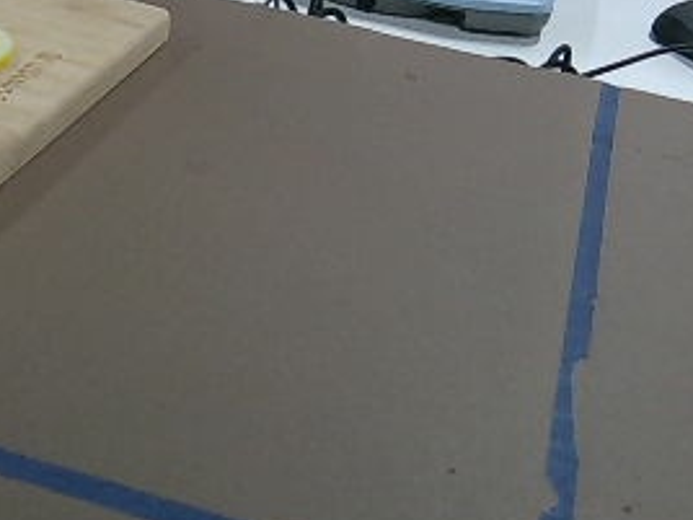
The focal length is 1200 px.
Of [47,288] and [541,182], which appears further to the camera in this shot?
[541,182]

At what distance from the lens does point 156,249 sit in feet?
1.516

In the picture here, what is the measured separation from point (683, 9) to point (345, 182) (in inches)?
23.88

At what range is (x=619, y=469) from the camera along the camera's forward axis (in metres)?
0.400

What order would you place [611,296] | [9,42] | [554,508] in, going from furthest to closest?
[9,42] > [611,296] > [554,508]

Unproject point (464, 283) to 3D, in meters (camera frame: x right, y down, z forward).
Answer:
(0.046, 0.009, 0.477)

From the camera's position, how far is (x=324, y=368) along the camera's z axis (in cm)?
41.8

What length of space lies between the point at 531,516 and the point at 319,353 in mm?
95

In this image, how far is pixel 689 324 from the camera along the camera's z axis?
0.480 meters

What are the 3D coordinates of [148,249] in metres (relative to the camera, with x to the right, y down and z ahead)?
(-0.077, -0.004, 0.461)

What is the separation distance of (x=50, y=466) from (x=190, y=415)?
50mm

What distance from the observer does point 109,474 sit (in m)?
0.357

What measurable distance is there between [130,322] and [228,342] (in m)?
0.036

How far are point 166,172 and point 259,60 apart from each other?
0.434 ft

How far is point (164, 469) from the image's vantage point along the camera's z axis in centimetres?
36.3

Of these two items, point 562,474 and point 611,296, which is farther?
point 611,296

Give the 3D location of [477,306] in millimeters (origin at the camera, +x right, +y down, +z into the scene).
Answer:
(50, 18, 466)

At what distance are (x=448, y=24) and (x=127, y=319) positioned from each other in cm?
63.2

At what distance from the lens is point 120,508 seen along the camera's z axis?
1.139ft

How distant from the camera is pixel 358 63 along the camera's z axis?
0.640 meters

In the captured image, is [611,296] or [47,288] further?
[611,296]

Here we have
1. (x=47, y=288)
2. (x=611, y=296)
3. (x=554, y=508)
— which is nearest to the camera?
(x=554, y=508)

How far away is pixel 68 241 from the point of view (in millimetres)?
455
